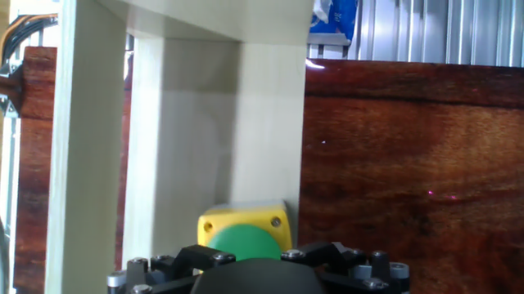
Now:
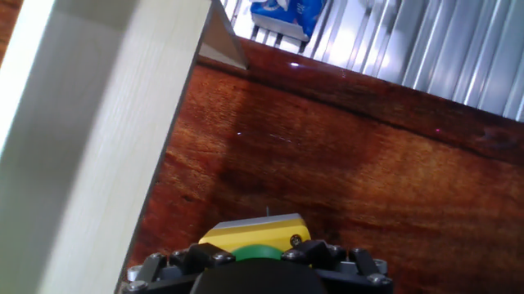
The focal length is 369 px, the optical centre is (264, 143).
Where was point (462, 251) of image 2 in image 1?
out of view
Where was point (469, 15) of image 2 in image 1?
out of view
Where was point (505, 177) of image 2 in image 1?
out of view
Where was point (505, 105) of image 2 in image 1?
out of view
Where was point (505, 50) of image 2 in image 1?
out of view
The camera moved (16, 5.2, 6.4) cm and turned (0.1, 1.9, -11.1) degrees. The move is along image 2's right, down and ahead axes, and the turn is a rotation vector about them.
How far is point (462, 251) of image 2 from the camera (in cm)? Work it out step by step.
Match in image 1: out of view, so can't triangulate
Depth by eye ≈ 53.3 cm
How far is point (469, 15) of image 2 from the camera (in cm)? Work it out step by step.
Match in image 1: out of view, so can't triangulate
Depth by eye ≈ 54.2 cm
